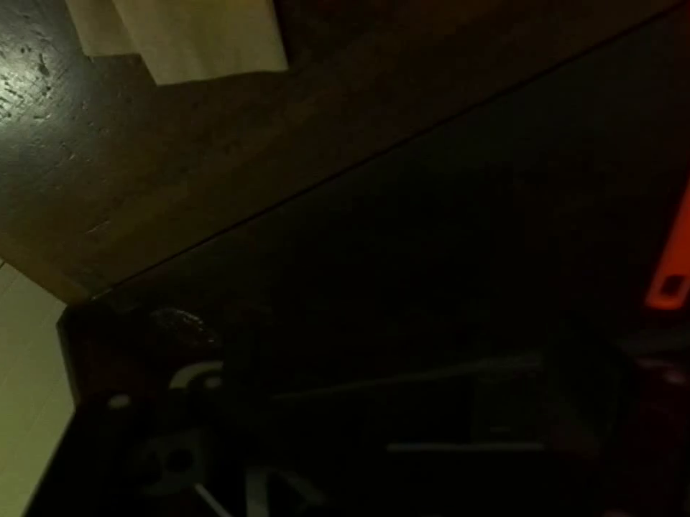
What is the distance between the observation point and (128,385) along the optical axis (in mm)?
599

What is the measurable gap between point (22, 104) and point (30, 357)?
74.4 centimetres

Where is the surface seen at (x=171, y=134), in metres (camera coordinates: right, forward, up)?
(-0.113, 0.337, 0.081)

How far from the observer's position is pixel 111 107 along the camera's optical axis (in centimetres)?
33.0

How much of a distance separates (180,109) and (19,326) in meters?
0.818

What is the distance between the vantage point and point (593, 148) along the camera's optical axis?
279 millimetres

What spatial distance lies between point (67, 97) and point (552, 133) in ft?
0.964

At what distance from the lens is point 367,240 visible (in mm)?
373

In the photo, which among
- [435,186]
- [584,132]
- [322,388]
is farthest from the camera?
[322,388]

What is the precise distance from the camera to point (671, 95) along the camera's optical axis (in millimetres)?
249

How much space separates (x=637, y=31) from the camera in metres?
0.231

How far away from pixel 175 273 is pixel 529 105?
0.327m

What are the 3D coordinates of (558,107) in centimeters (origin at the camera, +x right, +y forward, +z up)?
(10.3, 26.6, 7.4)

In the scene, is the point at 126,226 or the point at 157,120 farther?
the point at 126,226

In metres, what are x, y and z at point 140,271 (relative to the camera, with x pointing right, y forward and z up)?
(-0.190, 0.479, -0.012)

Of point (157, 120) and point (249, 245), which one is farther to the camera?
point (249, 245)

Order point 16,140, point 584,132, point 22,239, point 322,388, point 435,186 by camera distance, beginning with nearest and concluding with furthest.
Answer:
point 584,132
point 435,186
point 16,140
point 22,239
point 322,388

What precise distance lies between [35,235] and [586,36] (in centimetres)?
46.5

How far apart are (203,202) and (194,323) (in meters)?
0.191

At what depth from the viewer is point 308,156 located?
326 millimetres

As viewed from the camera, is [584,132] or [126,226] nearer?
[584,132]

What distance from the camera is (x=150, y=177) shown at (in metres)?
0.374

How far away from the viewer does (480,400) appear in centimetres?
45.5
